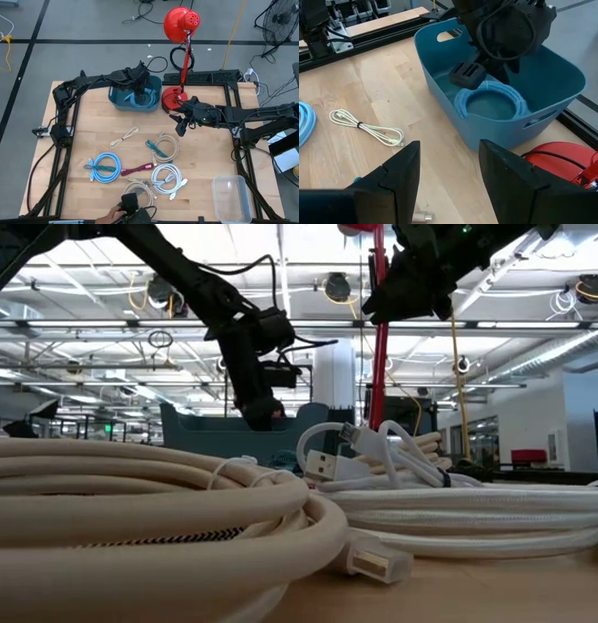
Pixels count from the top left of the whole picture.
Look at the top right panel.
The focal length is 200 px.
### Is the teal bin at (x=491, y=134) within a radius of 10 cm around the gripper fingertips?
No

